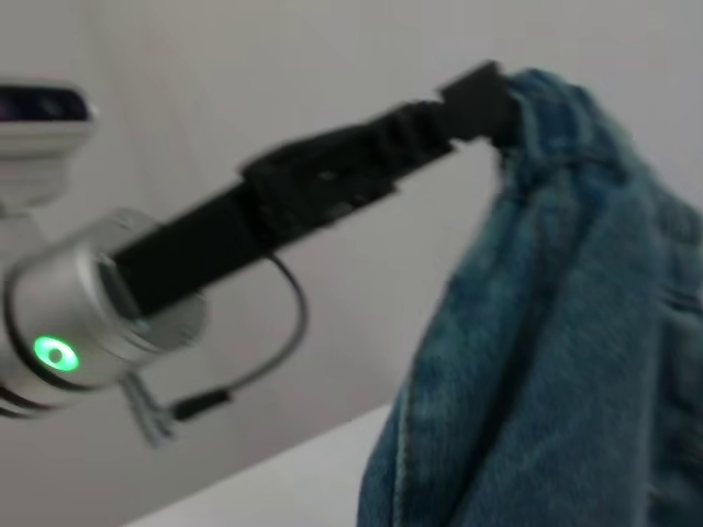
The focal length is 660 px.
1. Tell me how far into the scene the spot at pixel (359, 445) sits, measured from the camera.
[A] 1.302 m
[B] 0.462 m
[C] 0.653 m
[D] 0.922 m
[C]
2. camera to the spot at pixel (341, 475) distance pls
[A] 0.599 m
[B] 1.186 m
[A]
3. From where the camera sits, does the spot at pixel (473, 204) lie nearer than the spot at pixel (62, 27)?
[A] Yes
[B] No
[A]
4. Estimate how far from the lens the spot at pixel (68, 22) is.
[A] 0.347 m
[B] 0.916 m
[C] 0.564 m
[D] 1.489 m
[B]
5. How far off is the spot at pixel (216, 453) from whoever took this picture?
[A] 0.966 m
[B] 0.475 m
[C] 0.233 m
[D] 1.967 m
[A]
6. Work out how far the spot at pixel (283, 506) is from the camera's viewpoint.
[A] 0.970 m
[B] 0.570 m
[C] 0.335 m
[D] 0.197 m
[B]
